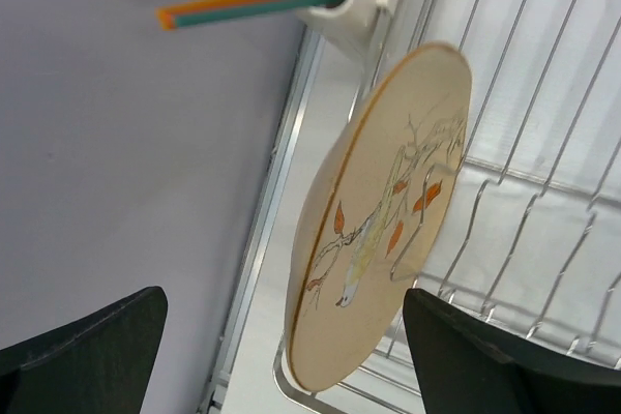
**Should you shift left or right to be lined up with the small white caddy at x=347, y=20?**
Right

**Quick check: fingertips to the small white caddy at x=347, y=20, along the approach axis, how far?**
0.142 m

